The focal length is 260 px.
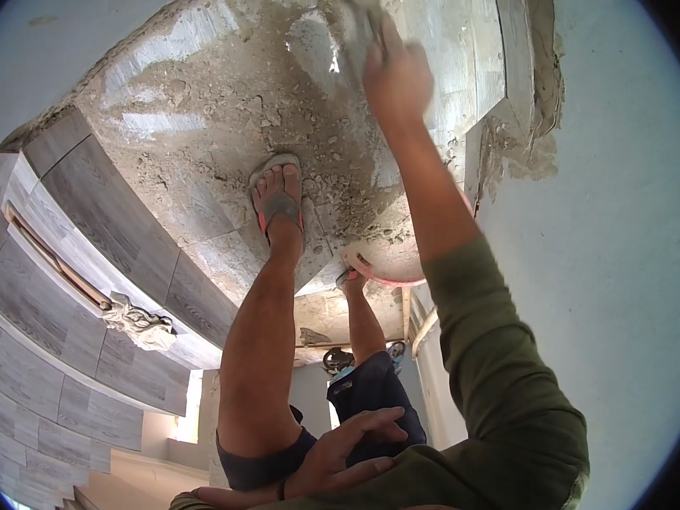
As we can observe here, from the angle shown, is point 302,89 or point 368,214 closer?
point 302,89

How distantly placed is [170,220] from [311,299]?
323.1cm

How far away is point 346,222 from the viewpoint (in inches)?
24.92

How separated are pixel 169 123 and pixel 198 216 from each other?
0.794ft

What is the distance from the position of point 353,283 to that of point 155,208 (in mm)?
748

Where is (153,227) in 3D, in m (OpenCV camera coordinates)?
(-0.456, -0.065, 0.520)

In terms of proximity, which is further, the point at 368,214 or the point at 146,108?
the point at 368,214

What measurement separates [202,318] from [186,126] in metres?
0.491

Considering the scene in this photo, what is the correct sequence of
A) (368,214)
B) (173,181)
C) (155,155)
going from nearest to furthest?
1. (155,155)
2. (173,181)
3. (368,214)

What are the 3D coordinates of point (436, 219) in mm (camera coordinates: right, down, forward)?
(109, -39, 279)

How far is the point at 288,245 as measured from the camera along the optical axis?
1.681 feet

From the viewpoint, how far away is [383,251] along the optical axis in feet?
3.211

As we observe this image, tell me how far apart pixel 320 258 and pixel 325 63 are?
1.628 ft

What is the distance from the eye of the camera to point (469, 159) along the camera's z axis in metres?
0.717

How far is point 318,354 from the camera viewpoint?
514.5cm

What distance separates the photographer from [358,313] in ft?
3.039

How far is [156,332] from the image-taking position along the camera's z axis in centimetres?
49.7

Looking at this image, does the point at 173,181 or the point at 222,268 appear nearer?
the point at 173,181

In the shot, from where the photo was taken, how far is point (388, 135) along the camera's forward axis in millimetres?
281

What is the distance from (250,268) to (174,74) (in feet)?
1.767

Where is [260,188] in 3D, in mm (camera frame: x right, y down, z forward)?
(-156, -131, 490)

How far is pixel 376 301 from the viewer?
3943 millimetres

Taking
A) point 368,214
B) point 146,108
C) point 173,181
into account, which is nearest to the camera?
point 146,108
